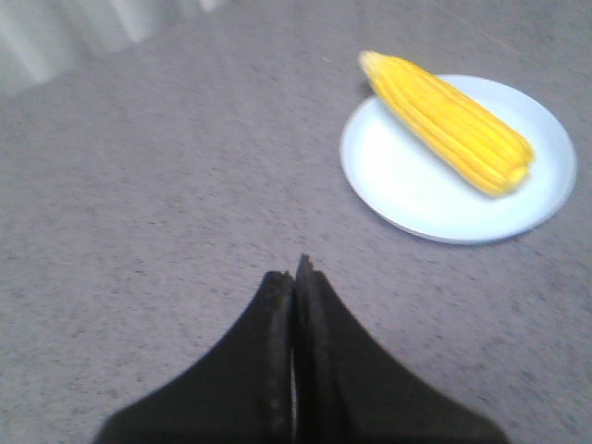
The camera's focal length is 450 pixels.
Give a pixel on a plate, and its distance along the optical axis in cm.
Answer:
column 407, row 184, 38.6 centimetres
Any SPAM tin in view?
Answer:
no
